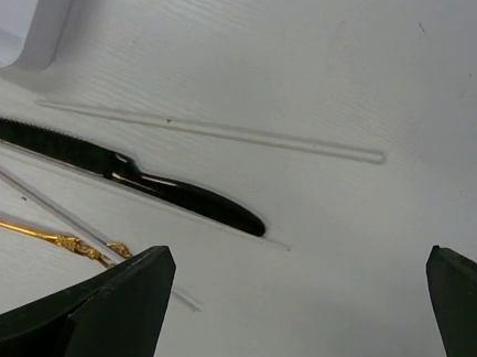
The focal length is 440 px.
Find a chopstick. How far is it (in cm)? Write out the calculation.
Position in the image: (213, 131)
Edges: (40, 100), (385, 158)
Span in the image = √((385 − 40)² + (158 − 100)²) = 350 px
Actual span ≈ 23.1 cm
Depth = focal length × actual span ÷ span in the image = 440 × 23.1 ÷ 350 = 29.0 cm
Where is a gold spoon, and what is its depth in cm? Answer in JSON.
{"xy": [14, 225], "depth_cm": 29.2}
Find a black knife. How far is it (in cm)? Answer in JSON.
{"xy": [114, 170], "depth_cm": 28.8}
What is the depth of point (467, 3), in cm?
28.5
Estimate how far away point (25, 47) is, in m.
0.241
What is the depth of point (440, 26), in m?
0.286
